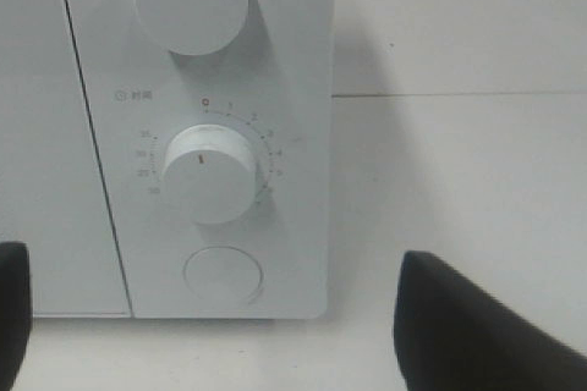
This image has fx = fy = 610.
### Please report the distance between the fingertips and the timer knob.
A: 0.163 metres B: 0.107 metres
B

